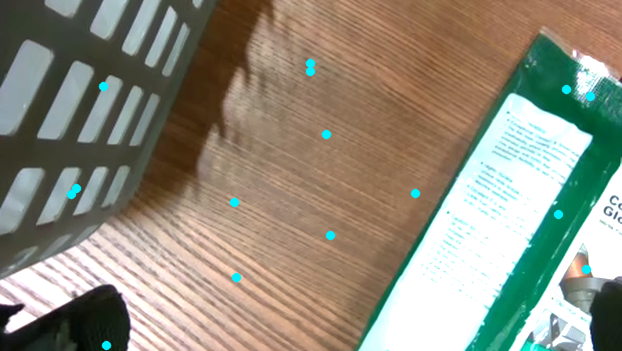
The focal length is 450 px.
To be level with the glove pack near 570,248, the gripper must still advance 124 mm.
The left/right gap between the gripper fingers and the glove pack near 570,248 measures 112 mm right.
